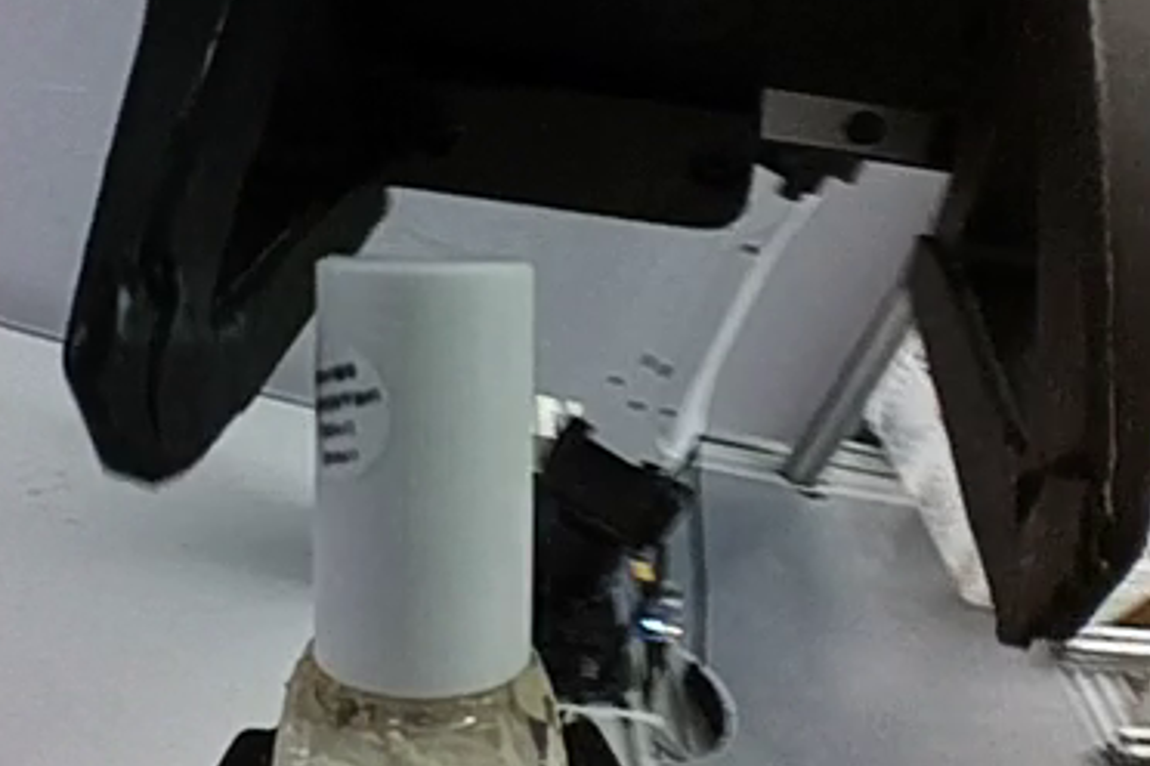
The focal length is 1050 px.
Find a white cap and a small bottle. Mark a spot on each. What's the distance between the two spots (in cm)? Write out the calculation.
White cap: pixel (421, 341), depth ≈ 7.0 cm
Small bottle: pixel (421, 764), depth ≈ 6.7 cm
Gap in the image plane ≈ 3.0 cm
Depth gap = 7.0 − 6.7 = 0.3 cm
Distance = √(gap in the image plane² + depth gap²) = √(3.0² + 0.3²) = 3.0 cm
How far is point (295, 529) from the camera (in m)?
0.667
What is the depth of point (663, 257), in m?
0.771
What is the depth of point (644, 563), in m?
0.675
